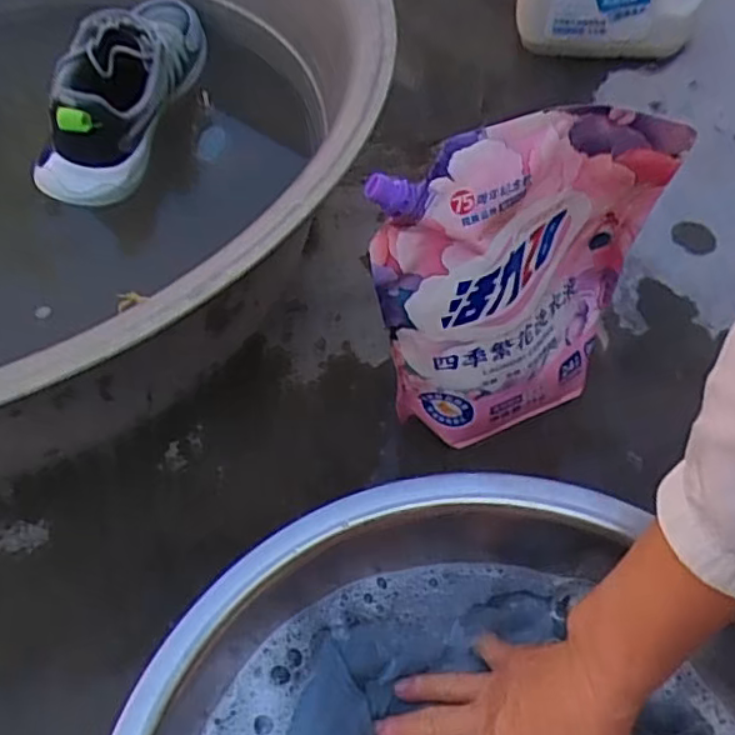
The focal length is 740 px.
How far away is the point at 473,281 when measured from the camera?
1.575 ft

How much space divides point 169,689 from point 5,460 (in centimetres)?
23.7

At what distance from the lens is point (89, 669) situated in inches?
20.81

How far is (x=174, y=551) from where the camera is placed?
56.5 cm

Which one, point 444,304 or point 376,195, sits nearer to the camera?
point 376,195

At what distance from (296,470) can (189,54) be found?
1.489 feet

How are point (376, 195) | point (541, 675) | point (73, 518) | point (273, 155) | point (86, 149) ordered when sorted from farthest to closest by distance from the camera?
point (273, 155) > point (86, 149) > point (73, 518) > point (376, 195) > point (541, 675)

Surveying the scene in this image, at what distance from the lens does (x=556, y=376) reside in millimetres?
597

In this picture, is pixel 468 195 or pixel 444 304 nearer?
pixel 468 195

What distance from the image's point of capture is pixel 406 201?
0.43 meters

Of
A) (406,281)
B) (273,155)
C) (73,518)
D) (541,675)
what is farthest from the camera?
(273,155)

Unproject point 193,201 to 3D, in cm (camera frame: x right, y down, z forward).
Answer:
(-17.6, -16.7, 74.7)

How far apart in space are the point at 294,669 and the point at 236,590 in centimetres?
6.0

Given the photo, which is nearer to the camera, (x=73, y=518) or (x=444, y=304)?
(x=444, y=304)

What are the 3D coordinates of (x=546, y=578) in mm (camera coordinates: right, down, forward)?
(116, 136, 476)

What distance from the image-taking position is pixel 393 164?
818 mm

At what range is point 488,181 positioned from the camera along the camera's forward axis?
44.1cm

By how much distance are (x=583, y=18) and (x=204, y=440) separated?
0.67m

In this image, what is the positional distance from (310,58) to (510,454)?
416mm

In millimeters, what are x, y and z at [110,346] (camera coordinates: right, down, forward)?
(-137, -11, 396)

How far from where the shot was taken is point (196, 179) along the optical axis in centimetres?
74.2

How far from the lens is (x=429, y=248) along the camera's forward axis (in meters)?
0.46

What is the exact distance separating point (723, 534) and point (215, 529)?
38.3 cm
